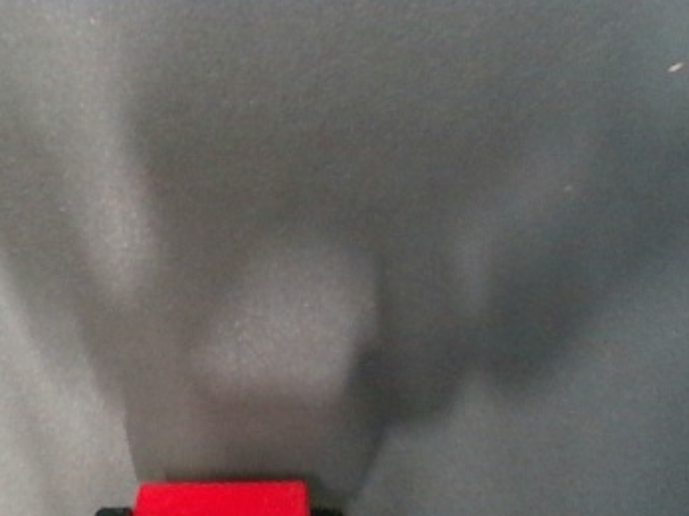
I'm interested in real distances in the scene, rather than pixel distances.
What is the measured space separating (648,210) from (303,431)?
7.6 cm

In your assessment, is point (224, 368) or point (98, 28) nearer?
point (98, 28)

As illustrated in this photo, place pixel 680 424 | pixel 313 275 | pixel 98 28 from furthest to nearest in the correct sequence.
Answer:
1. pixel 680 424
2. pixel 313 275
3. pixel 98 28

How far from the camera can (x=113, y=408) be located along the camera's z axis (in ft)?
0.489

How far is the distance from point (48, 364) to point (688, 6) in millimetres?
126

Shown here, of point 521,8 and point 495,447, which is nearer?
point 521,8

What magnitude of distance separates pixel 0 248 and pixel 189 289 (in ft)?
0.115

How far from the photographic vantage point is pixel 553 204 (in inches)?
5.40

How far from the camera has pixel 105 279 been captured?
5.38 inches

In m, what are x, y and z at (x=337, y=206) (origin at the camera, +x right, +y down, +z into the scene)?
(-0.002, -0.009, 0.134)

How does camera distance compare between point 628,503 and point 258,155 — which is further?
point 628,503

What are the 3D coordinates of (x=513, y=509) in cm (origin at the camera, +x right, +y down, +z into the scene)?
(3.6, 5.4, 16.7)

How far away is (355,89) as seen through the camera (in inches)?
4.96

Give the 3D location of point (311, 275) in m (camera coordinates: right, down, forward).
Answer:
(-0.006, 0.003, 0.140)

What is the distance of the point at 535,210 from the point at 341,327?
0.040 m

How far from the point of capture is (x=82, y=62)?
0.121 meters

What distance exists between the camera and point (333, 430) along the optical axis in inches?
6.11

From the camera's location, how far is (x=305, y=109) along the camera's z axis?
0.415ft

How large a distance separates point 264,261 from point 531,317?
51mm

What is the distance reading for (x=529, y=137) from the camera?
13.2 centimetres

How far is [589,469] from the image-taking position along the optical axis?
0.164m

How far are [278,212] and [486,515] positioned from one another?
0.273 feet

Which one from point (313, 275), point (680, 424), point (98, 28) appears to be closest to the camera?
point (98, 28)
